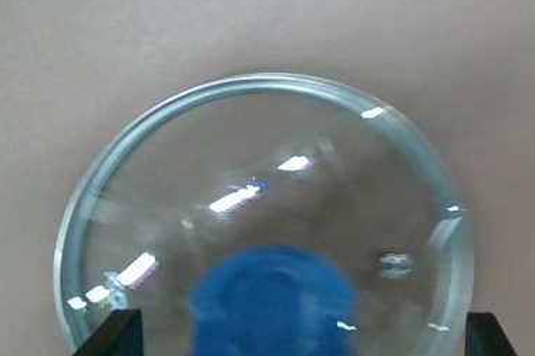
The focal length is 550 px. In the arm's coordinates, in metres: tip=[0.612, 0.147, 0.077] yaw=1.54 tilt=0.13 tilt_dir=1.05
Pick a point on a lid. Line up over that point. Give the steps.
Lid: at (278, 222)
Where the gripper would land: (303, 285)
Gap right in the picture: about -0.009 m
Gap up in the picture: about 0.006 m
Picture right, in the arm's axes = (cos(yaw), sin(yaw)) = (cos(1.54), sin(1.54)) = (0.031, 1.000)
Picture up, in the arm's axes = (-sin(yaw), cos(yaw)) = (-1.000, 0.031)
Move = gap right * picture right + gap up * picture up = -0.009 * (0.031, 1.000) + 0.006 * (-1.000, 0.031) = (-0.006, -0.009) m
Goal = tip + move = (0.612, 0.147) + (-0.006, -0.009) = (0.606, 0.138) m
Length of the move = sqrt((-0.006)^2 + (-0.009)^2) = 0.011 m
Lined up before moving (within 0.02 m)? 0.011 < 0.02, so yes
